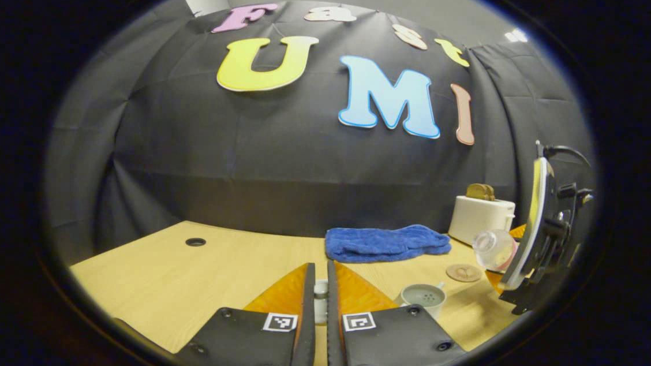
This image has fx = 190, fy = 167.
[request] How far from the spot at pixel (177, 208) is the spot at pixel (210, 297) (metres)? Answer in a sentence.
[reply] The estimated distance from the spot at pixel (177, 208) to the spot at pixel (210, 297) is 0.464 metres.
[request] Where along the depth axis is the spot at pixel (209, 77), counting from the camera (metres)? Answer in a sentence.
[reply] The depth at the spot at pixel (209, 77) is 0.446 metres.
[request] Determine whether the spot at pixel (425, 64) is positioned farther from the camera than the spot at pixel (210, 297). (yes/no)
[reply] yes
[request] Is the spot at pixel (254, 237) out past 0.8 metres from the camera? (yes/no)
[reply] no
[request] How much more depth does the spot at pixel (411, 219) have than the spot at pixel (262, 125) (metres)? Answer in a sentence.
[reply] With the spot at pixel (262, 125) set to zero depth, the spot at pixel (411, 219) sits at 0.085 metres.
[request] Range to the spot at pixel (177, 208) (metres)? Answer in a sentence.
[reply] The spot at pixel (177, 208) sits 0.486 metres from the camera.
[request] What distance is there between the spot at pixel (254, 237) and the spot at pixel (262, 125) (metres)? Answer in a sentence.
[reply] The Euclidean distance from the spot at pixel (254, 237) to the spot at pixel (262, 125) measures 0.379 metres.
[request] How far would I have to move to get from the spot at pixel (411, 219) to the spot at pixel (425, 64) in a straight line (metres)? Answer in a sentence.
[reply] The spot at pixel (411, 219) and the spot at pixel (425, 64) sit about 0.747 metres from each other.
